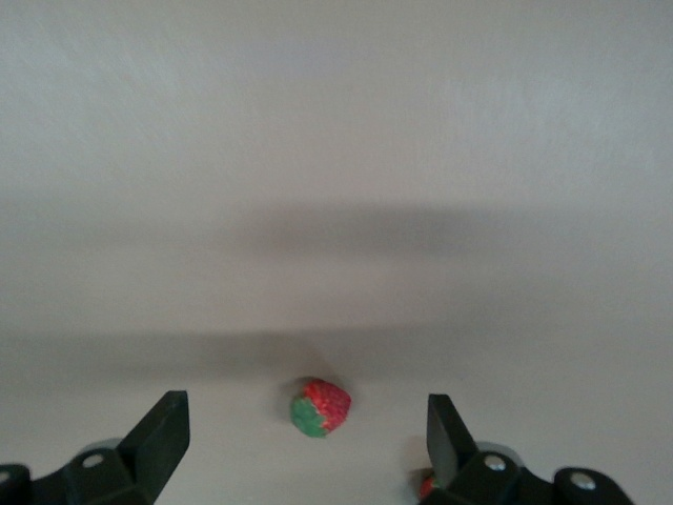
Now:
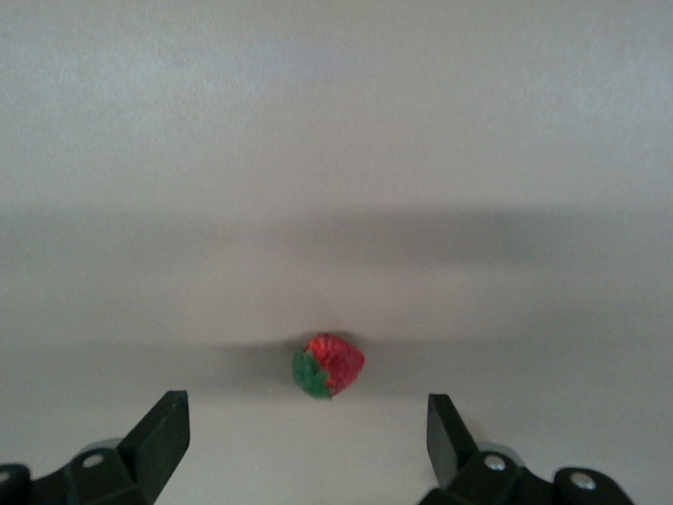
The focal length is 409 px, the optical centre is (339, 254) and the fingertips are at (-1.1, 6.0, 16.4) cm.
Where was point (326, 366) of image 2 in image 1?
[322, 410]
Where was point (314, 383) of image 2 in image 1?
[312, 426]
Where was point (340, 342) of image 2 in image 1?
[332, 388]
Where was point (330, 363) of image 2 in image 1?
[325, 408]
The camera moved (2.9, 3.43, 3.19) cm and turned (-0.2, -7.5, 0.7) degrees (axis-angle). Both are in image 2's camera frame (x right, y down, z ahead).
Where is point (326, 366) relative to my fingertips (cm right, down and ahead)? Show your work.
Same point in image 1: (322, 410)
Lens distortion: small
Corrected for the turn = (322, 410) rotated by (0.2, 7.5, -0.7) degrees = (378, 409)
Shift in x = 378 - 326 = 52 px
Pixels from centre = 378 - 339 = 39 px
Depth = (focal length × move right - pixels from centre × move ahead) / shift = (409 × 2.9 - 39 × 3.19) / 52 = (1186.1 - 124.41) / 52 = 1061.69 / 52 = 20.4 cm
Right of the camera = (x - centre x) × depth / focal length = (326 - 339) × 20.4 / 409 = -0.6 cm
Down from the camera = (y - centre y) × depth / focal length = (366 - 254) × 20.4 / 409 = 5.6 cm
From the fingertips = (right, down, depth) - fingertips = (-0.6, 5.6, 20.4) - (-1.1, 6.0, 16.4) = (0.5, -0.4, 4.0) cm
Would closing now pinch that exact spot? no
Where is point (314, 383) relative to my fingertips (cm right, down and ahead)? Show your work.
Same point in image 1: (312, 426)
Lens distortion: small
Corrected for the turn = (312, 426) rotated by (0.2, 7.5, -0.7) degrees = (368, 424)
Shift in x = 368 - 314 = 54 px
Pixels from centre = 368 - 339 = 29 px
Depth = (focal length × move right - pixels from centre × move ahead) / shift = (409 × 2.9 - 29 × 3.19) / 54 = (1186.1 - 92.51) / 54 = 1093.59 / 54 = 20.3 cm
Right of the camera = (x - centre x) × depth / focal length = (314 - 339) × 20.3 / 409 = -1.2 cm
Down from the camera = (y - centre y) × depth / focal length = (383 - 254) × 20.3 / 409 = 6.4 cm
From the fingertips = (right, down, depth) - fingertips = (-1.2, 6.4, 20.3) - (-1.1, 6.0, 16.4) = (-0.1, 0.4, 3.9) cm
Would closing now pinch that exact spot? no
